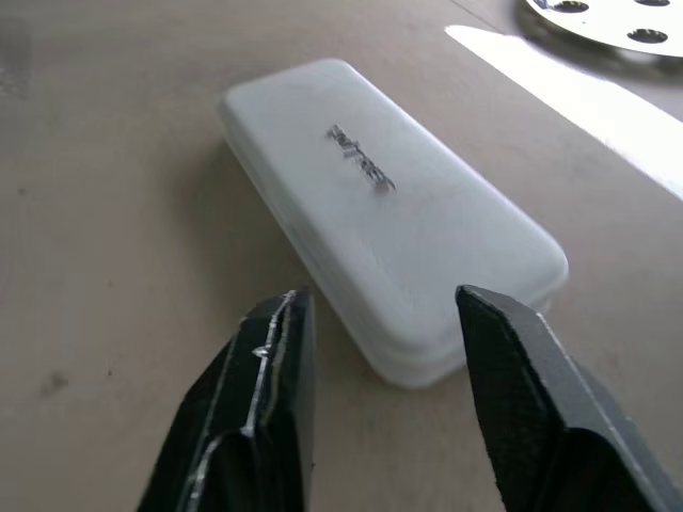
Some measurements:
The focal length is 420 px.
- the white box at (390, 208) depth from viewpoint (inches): 7
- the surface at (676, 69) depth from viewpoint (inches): 10
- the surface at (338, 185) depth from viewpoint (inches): 7
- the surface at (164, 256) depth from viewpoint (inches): 8
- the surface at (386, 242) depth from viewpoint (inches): 6
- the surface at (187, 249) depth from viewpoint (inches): 8
